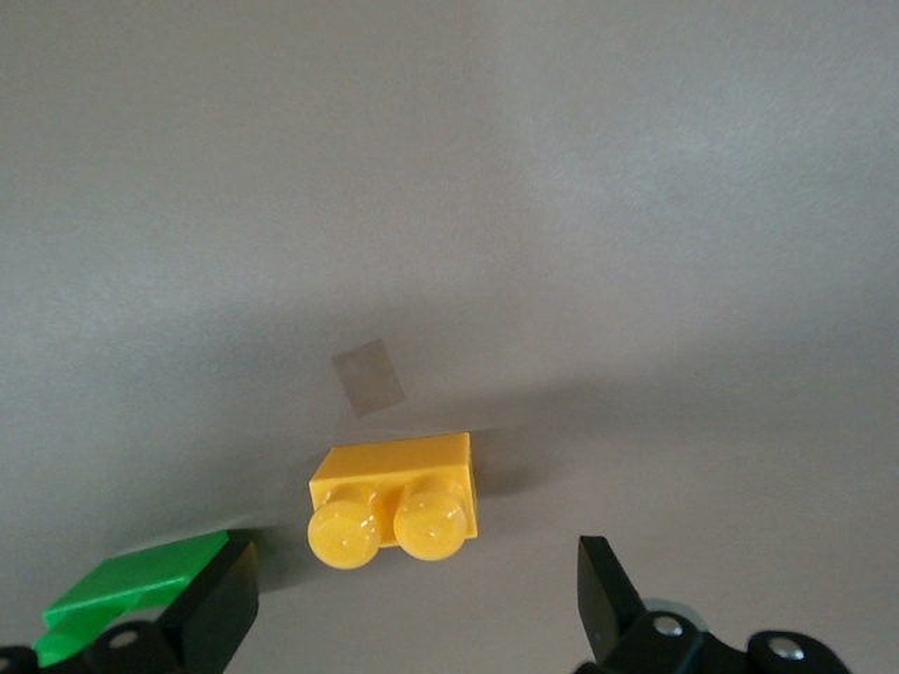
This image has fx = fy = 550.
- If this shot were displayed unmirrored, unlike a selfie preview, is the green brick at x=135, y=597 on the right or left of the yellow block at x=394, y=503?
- Left
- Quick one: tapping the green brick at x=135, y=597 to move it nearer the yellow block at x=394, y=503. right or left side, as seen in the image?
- Left
